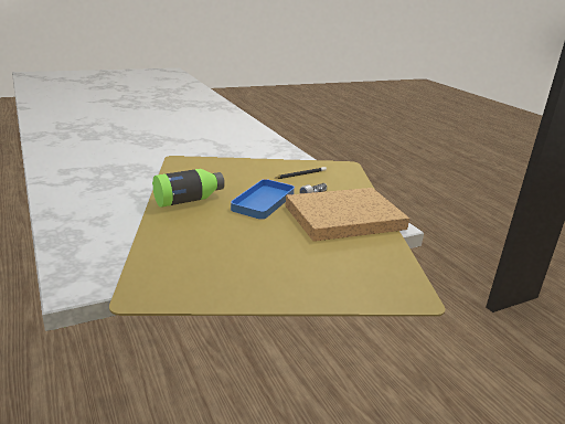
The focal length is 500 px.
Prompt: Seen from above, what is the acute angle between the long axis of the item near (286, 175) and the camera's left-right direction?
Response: roughly 32°

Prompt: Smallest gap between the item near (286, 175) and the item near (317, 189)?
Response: roughly 80 mm

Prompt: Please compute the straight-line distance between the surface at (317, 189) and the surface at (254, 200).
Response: roughly 114 mm

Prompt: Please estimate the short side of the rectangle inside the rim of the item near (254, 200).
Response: roughly 61 mm

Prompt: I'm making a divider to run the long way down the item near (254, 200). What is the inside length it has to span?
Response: roughly 120 mm

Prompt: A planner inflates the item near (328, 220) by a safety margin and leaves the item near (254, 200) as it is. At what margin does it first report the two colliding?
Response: roughly 7 mm

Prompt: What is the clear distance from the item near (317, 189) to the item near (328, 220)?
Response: roughly 8 mm

